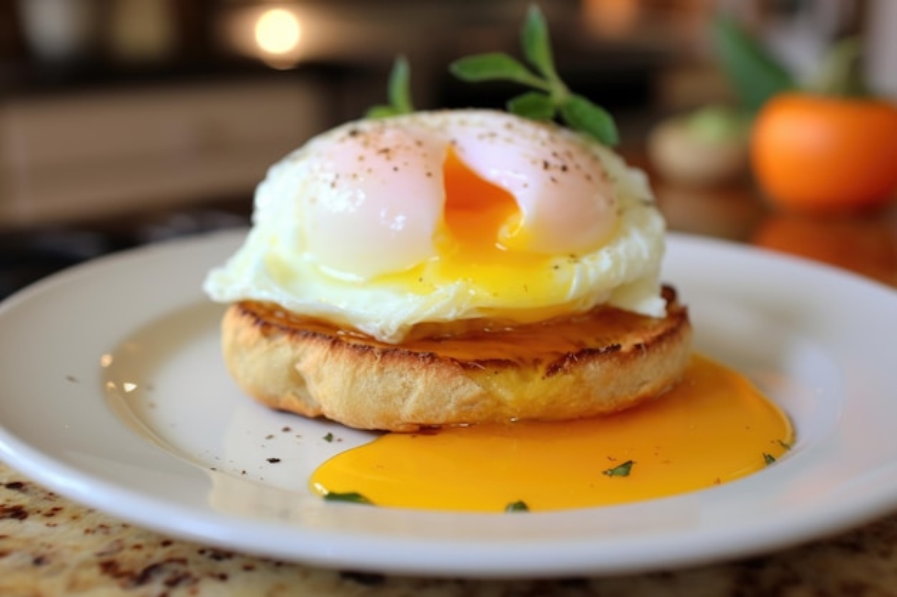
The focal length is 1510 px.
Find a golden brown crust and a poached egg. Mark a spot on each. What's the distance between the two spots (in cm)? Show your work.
Golden brown crust: at (454, 365), depth ≈ 28.3 cm
Poached egg: at (449, 225), depth ≈ 30.5 cm
Difference in the image plane ≈ 2.7 cm
Depth difference = 30.5 - 28.3 = 2.2 cm
Distance = √(difference in the image plane² + depth difference²) = √(2.7² + 2.2²) = 3.5 cm
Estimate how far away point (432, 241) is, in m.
0.299
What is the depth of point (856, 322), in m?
0.327
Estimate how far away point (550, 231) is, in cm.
30.4
